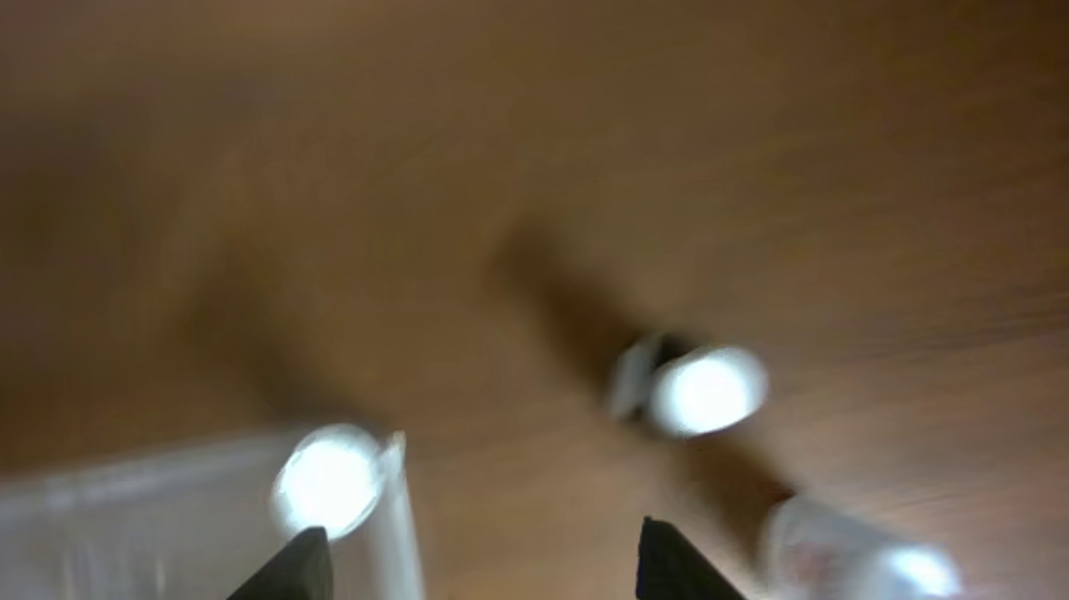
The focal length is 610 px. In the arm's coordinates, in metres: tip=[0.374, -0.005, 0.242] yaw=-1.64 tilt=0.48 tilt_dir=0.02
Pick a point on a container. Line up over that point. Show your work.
Container: pixel (42, 576)
Where the gripper would land: (484, 420)
Error right in the picture ≈ -0.261 m
Error up in the picture ≈ -0.097 m
Picture right, in the arm's axes = (cos(yaw), sin(yaw)) = (cos(-1.64), sin(-1.64)) = (-0.069, -0.998)
Picture up, in the arm's axes = (-sin(yaw), cos(yaw)) = (0.998, -0.069)
Move = error right × picture right + error up × picture up = -0.261 × (-0.069, -0.998) + (-0.097) × (0.998, -0.069) = (-0.079, 0.267) m
Goal = tip + move = (0.374, -0.005) + (-0.079, 0.267) = (0.295, 0.262) m
Length of the move = √((-0.079)² + 0.267²) = 0.278 m
Lined up before the move (within 0.02 m)? 0.278 ≥ 0.02, so no
